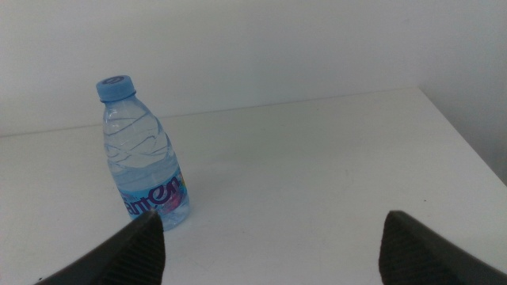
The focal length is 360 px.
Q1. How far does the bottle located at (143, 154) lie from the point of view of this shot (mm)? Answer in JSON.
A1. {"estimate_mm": 340}

